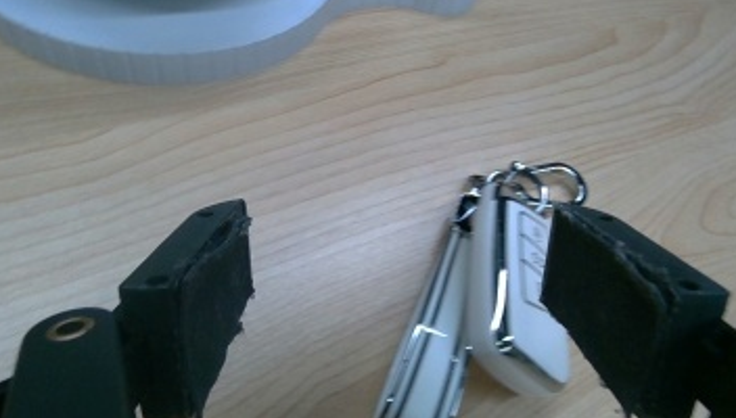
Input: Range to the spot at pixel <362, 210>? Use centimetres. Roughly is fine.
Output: 17 centimetres.
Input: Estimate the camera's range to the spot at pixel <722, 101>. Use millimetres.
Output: 268 millimetres.
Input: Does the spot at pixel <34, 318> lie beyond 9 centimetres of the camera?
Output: Yes.
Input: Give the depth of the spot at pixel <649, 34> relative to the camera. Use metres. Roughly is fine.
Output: 0.29 metres.
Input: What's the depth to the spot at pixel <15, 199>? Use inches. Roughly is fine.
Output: 6 inches.
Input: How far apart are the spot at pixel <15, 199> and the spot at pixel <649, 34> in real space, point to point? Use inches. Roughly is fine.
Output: 14 inches.
